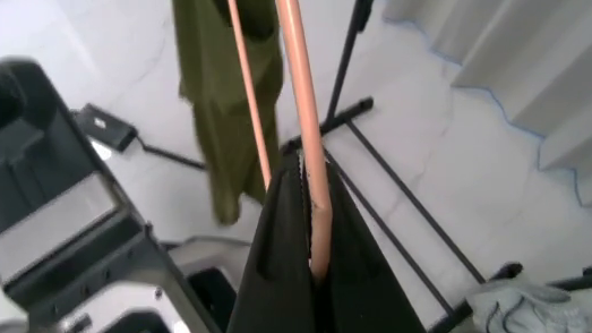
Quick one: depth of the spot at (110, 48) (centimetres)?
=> 139.6 cm.
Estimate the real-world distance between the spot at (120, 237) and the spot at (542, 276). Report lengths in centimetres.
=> 125.8 cm.
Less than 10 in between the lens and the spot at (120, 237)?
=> No.
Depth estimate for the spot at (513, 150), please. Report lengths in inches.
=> 53.2 in.
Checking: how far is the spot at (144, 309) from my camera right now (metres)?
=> 0.349 m.
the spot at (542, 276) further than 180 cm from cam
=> No.
